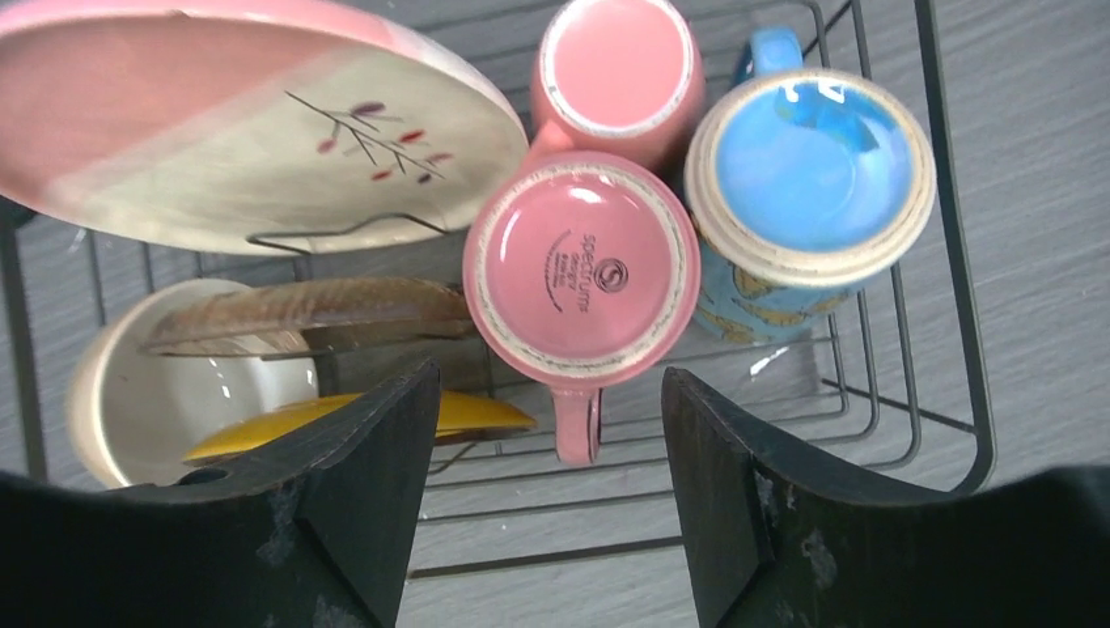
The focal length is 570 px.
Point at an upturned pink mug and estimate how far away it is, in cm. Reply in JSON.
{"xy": [580, 268], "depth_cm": 20.3}
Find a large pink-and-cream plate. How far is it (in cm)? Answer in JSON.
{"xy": [250, 132], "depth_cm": 21.7}
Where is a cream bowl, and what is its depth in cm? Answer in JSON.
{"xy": [144, 380], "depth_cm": 24.9}
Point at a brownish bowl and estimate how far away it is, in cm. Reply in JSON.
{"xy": [314, 314], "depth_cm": 20.2}
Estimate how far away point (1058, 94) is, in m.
0.313
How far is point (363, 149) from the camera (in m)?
0.239
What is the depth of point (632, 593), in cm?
33.7
